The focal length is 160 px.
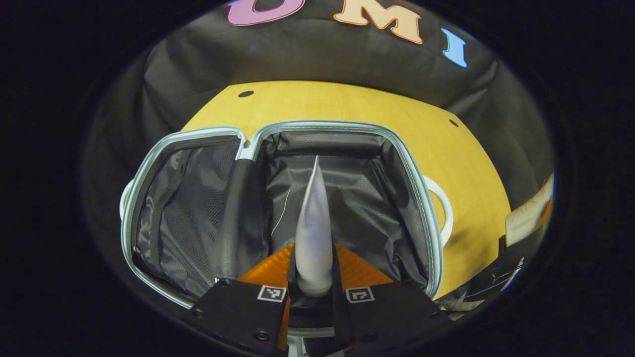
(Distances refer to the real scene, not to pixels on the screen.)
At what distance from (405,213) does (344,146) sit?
0.506 ft

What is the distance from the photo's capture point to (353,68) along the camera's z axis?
1.416 feet

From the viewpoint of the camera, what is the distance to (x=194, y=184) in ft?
0.65

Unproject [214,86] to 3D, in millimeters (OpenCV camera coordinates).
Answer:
(-436, -460, 447)

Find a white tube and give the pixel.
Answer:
[313,233]

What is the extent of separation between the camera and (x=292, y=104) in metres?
0.40

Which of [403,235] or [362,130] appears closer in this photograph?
[403,235]

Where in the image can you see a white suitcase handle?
(446, 208)

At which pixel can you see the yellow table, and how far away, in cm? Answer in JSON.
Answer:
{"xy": [347, 104], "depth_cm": 41.9}

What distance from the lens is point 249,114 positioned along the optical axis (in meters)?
0.36

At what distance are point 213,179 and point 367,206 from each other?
9.44 inches

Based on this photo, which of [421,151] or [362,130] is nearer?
[362,130]

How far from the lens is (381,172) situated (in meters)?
0.26

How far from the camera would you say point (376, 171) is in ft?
0.87

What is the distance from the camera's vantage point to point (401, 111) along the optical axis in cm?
44.5

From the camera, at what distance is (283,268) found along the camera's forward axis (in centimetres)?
9.4

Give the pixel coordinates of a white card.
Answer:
(529, 217)

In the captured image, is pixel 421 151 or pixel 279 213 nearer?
pixel 279 213

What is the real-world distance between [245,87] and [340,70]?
1.193 ft

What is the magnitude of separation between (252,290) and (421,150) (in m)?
0.45

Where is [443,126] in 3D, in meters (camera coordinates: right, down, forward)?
(0.502, -0.251, 0.448)
